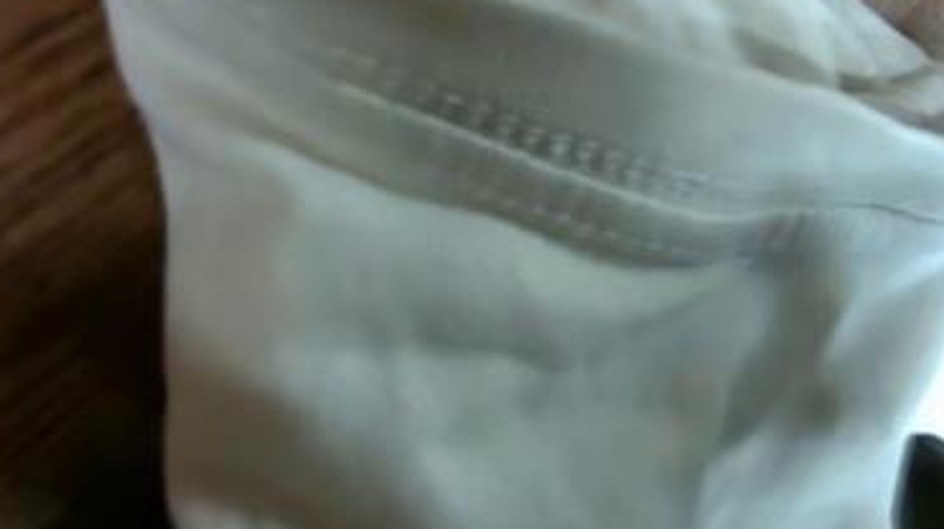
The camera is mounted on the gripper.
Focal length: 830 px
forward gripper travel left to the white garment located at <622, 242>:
0.6 in.
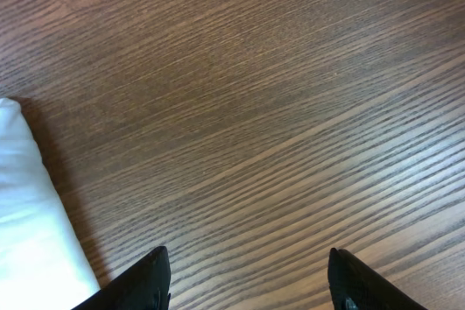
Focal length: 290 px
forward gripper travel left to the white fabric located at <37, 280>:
2.3 in.
